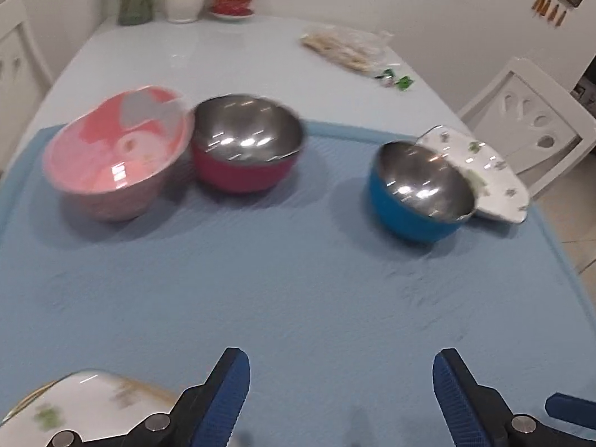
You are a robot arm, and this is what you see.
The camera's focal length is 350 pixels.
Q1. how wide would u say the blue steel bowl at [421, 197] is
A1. 4.3 inches

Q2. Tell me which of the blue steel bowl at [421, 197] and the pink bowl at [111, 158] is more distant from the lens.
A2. the blue steel bowl

